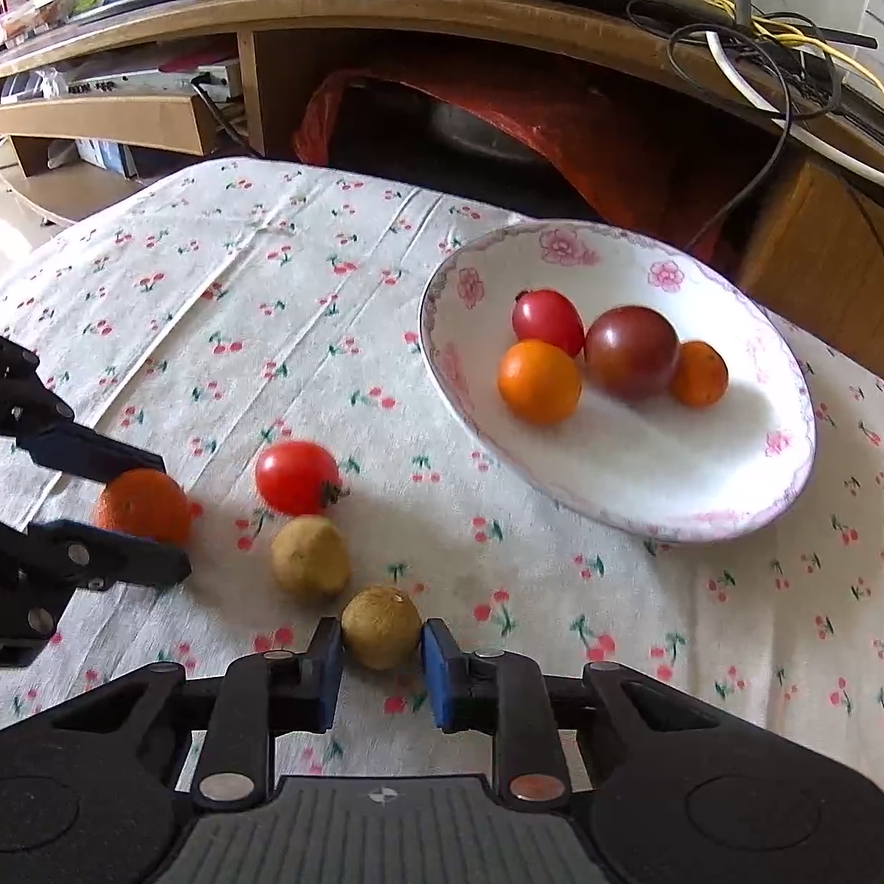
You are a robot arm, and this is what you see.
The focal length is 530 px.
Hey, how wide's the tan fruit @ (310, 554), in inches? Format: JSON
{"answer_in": 1.0}
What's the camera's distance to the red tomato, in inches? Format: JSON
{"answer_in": 7.1}
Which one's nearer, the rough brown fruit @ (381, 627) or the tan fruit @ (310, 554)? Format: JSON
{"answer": "rough brown fruit"}
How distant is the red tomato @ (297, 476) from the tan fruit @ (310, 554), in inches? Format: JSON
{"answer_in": 1.2}
